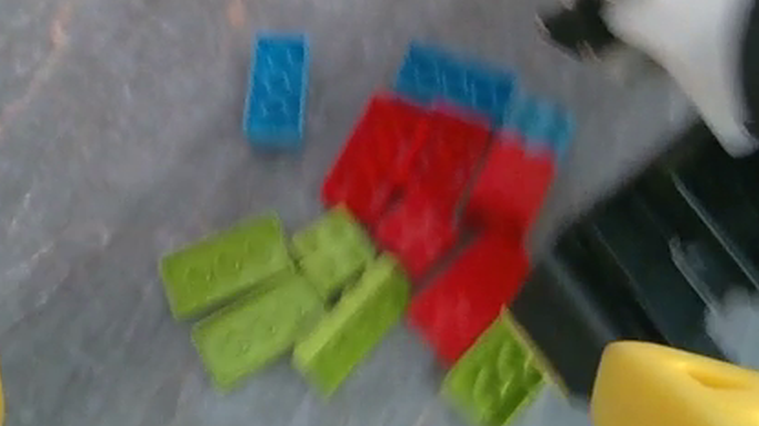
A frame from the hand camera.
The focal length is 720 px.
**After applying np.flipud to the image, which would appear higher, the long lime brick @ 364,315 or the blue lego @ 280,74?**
the long lime brick

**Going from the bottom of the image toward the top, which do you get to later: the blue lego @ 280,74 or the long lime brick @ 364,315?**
the blue lego

